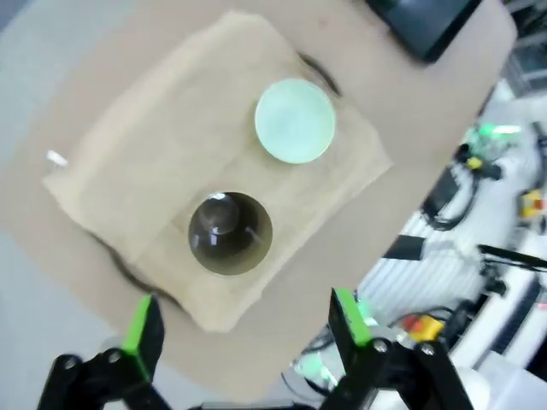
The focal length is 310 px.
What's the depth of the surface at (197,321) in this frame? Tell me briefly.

The estimated depth of the surface at (197,321) from the camera is 442 mm.

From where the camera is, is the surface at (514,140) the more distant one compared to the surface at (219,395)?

yes

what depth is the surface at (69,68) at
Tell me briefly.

Measured from the camera, the surface at (69,68) is 373 mm away.

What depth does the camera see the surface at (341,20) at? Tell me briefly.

The z-distance from the camera to the surface at (341,20) is 458 mm.

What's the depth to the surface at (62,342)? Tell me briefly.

The surface at (62,342) sits 416 mm from the camera.

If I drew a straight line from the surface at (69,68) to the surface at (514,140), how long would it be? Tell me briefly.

The real-world distance between the surface at (69,68) and the surface at (514,140) is approximately 1082 mm.

